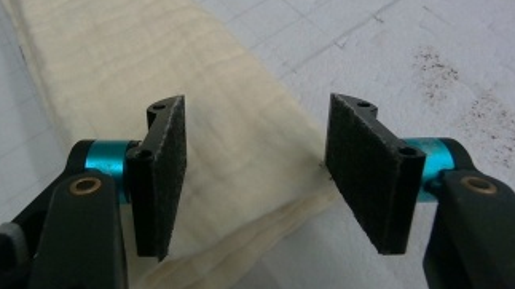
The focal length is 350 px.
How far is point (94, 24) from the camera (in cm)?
16.1
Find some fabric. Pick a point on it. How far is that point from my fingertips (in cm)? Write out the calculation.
Where the fingertips would meet: pixel (248, 130), depth ≈ 11.2 cm
Fabric: pixel (126, 48), depth ≈ 15.0 cm
Forward = object depth - fingertip depth = 15.0 - 11.2 = 3.8 cm
Right of the fingertips ≈ -5.0 cm
Down from the fingertips ≈ -3.3 cm
Straight-line distance = √(forward² + right² + down²) = √(3.8² + (-5.0)² + (-3.3)²) = 7.1 cm
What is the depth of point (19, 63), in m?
0.161
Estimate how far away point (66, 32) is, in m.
0.158
